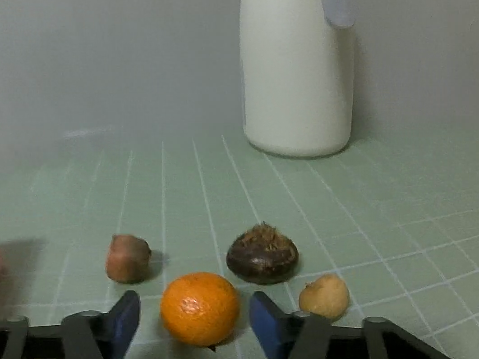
Operator: If a caption for this image read 'the white jug is on the right, the brown fruit at (127, 263) is on the left', would the caption contain an error?
Robot: no
Operator: If a lamp at the camera lit two equally pale objects, which would get more light, the white jug or the dark chestnut-like fruit at (261, 258)?
Robot: the dark chestnut-like fruit
Operator: Suppose the white jug leans over sideways onto the brown fruit at (127, 263). Which side of the white jug should be propped, left or right, camera's view?
Robot: left
